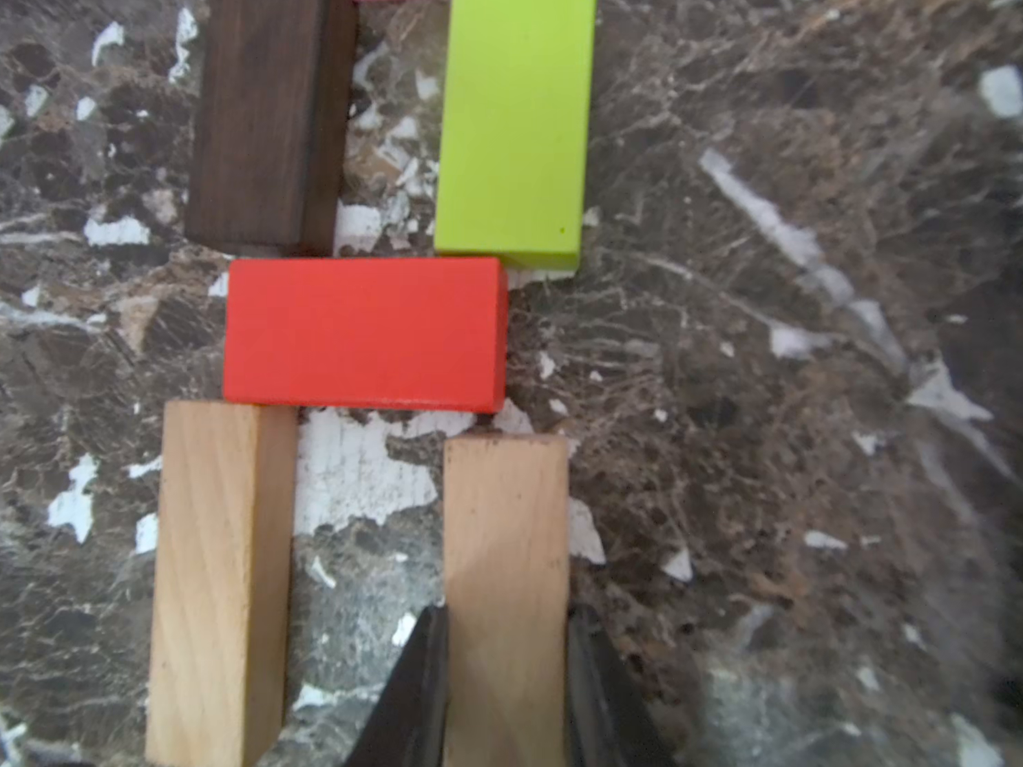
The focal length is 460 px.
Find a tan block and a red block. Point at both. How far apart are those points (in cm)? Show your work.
Tan block: pixel (219, 584), depth: about 10.1 cm
Red block: pixel (364, 334), depth: about 9.7 cm
Gap across the image: about 6.0 cm
Depth gap = 10.1 - 9.7 = 0.4 cm
Distance = sqrt(gap across the image^2 + depth gap^2) = sqrt(6.0^2 + 0.4^2) = 6.0 cm
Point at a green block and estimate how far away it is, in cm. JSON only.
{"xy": [518, 110], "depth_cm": 9.4}
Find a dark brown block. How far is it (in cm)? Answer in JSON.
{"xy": [272, 110], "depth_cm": 10.3}
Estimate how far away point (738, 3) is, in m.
0.10
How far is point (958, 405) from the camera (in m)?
0.09
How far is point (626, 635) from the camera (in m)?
0.10
